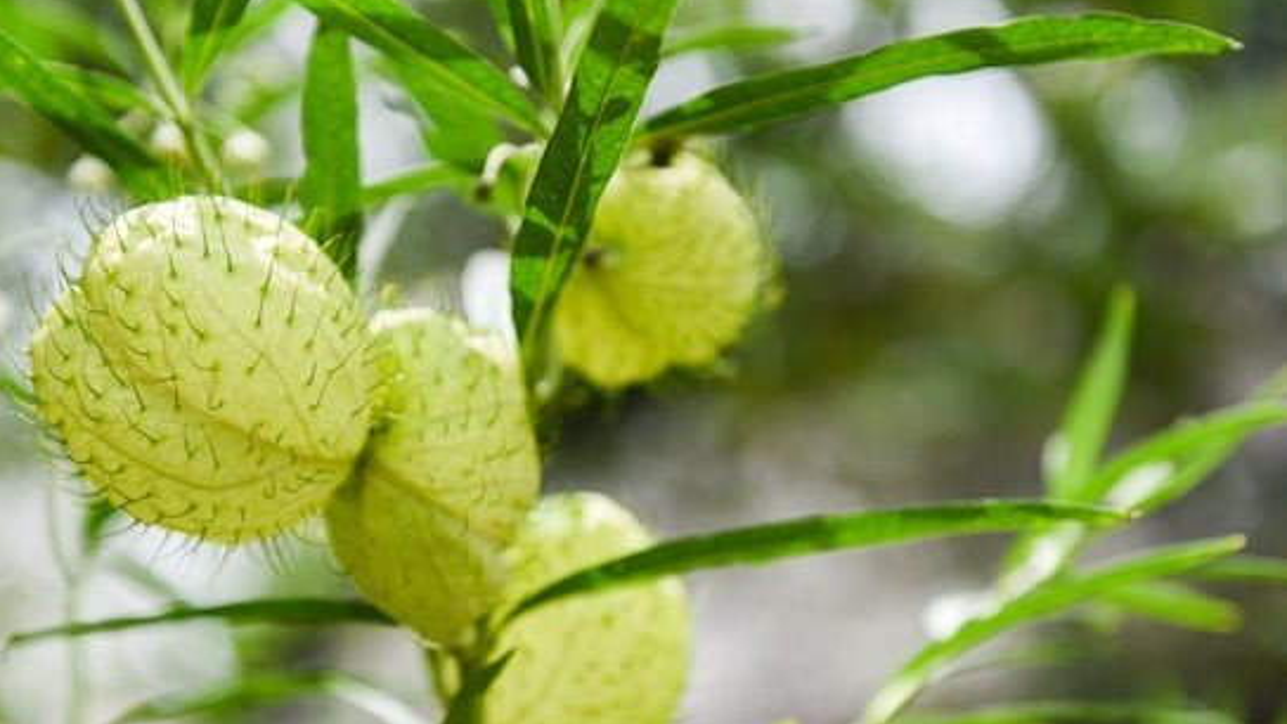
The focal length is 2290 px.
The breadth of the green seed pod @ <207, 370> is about 5.6 centimeters.
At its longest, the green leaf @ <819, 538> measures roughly 11.0 centimeters.
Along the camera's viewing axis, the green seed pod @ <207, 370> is 36.5 centimeters out.
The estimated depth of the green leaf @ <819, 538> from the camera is 40.1 centimeters.
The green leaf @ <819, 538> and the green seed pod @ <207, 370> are 11.2 centimeters apart.
